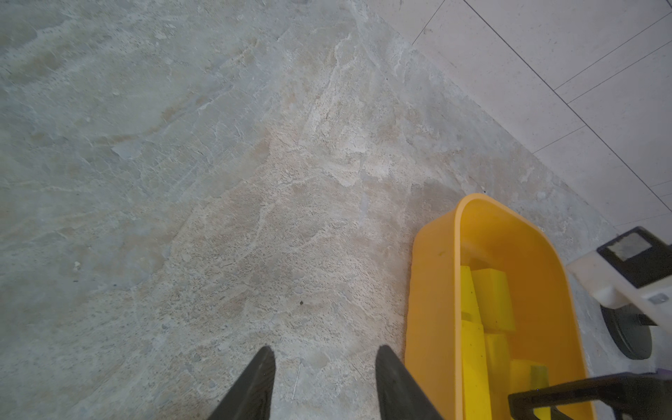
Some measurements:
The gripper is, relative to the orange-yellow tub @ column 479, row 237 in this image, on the left.
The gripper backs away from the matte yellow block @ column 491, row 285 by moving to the left.
